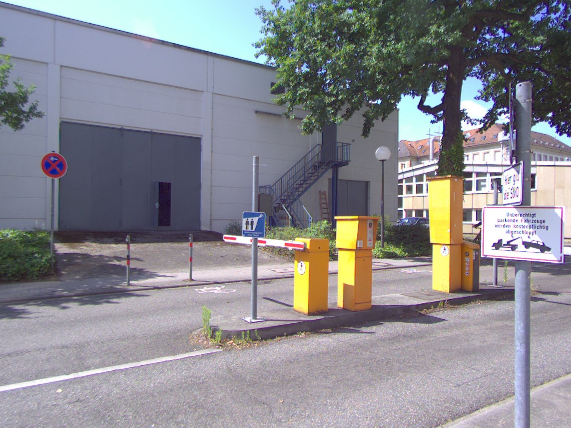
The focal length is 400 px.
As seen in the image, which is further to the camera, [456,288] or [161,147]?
[161,147]

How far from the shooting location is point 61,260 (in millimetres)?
9984

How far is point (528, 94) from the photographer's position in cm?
242

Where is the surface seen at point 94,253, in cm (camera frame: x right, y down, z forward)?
(-547, 108, 1103)

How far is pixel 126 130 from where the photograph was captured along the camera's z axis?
16.3 metres

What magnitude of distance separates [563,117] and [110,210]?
64.0 feet

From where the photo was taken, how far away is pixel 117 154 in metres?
16.1

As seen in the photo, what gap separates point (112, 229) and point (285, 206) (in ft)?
28.6

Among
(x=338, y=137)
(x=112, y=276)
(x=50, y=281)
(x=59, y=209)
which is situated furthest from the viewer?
(x=338, y=137)

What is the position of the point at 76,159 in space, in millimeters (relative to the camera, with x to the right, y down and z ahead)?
(-8293, -2078, 15255)

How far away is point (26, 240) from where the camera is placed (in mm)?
9705

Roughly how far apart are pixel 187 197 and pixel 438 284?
42.2ft

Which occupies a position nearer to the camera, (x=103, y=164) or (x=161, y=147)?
(x=103, y=164)

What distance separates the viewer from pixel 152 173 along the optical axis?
16865mm

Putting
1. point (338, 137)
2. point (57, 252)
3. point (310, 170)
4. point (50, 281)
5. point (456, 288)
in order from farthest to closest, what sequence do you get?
point (338, 137)
point (310, 170)
point (57, 252)
point (50, 281)
point (456, 288)

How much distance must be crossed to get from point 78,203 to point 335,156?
13.2 metres

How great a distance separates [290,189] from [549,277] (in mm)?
12711

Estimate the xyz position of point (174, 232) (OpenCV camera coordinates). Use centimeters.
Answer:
(-446, 69, 1567)

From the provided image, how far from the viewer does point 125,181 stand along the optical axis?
16254mm

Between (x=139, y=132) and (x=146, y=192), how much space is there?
8.11ft

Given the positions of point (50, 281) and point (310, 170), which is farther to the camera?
point (310, 170)

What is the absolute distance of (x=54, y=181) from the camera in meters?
14.7

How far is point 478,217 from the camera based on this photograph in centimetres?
245
